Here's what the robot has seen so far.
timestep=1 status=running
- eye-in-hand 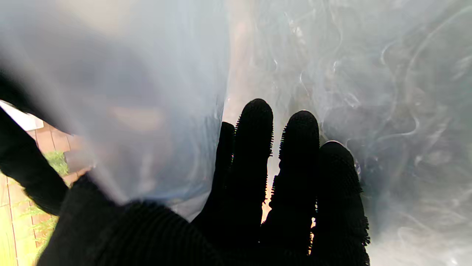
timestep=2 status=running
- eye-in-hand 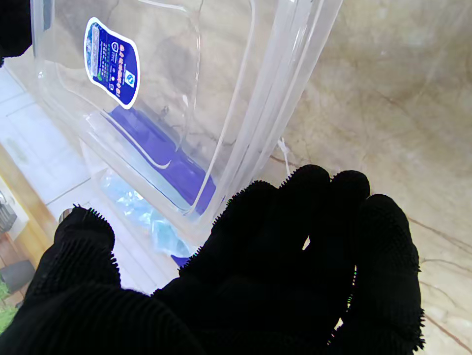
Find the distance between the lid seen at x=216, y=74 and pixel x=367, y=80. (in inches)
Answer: 4.2 inches
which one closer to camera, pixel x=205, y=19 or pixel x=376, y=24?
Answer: Should be pixel x=376, y=24.
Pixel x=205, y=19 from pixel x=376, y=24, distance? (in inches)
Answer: 4.6 inches
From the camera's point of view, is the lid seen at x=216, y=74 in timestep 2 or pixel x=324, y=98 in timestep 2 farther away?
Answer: The lid seen at x=216, y=74 in timestep 2 lies farther out.
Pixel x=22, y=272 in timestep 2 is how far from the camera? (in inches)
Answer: 18.2 inches from the camera.
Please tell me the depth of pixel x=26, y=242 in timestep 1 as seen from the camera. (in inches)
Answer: Estimated at 13.6 inches.
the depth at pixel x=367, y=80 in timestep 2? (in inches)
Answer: The depth is 5.4 inches.
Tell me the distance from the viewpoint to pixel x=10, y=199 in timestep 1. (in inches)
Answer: 14.6 inches, roughly.
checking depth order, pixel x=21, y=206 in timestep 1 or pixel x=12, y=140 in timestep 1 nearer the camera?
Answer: Pixel x=12, y=140 in timestep 1 is closest.
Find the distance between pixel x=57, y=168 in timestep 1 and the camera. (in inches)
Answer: Somewhere near 16.9 inches.
